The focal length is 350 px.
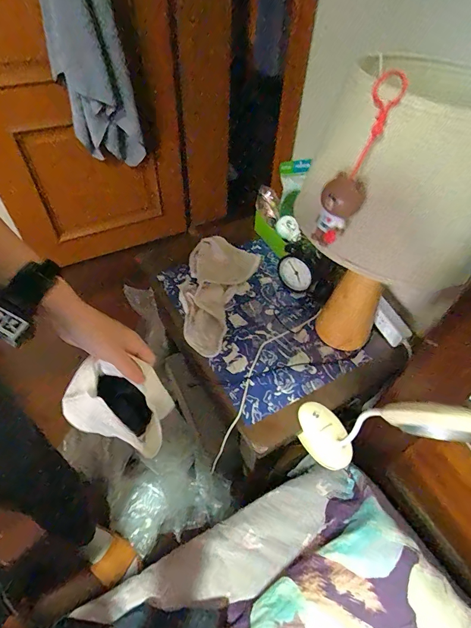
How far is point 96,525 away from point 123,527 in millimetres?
77

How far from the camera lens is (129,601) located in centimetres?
54.3

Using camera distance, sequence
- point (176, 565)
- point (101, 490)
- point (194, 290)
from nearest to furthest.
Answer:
1. point (176, 565)
2. point (194, 290)
3. point (101, 490)

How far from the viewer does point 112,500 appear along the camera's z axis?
104.6cm

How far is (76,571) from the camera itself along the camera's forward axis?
3.046 ft

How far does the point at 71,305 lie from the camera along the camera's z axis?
1.360 ft

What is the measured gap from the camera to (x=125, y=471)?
3.548 feet

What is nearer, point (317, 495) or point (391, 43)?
point (391, 43)

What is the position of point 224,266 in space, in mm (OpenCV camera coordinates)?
(-28, -121, 878)

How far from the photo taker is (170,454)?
1.033m

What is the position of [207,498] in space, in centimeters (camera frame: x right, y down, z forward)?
(-8.4, 55.0, 103.6)

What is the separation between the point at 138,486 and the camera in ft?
3.506

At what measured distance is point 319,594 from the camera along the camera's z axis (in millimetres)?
478

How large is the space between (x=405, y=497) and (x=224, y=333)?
0.464 meters

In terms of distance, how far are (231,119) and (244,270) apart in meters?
0.491

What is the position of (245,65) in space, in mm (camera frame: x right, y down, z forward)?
(26, -631, 884)

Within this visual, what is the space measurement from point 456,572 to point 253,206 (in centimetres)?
93.0

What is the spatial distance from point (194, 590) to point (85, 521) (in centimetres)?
60.2

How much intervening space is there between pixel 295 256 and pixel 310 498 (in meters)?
0.500

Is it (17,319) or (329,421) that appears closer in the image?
(17,319)

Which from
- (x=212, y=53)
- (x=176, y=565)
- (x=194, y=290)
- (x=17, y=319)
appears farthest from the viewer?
(x=212, y=53)

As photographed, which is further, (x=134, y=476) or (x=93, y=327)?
(x=134, y=476)

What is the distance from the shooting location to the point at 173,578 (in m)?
0.573
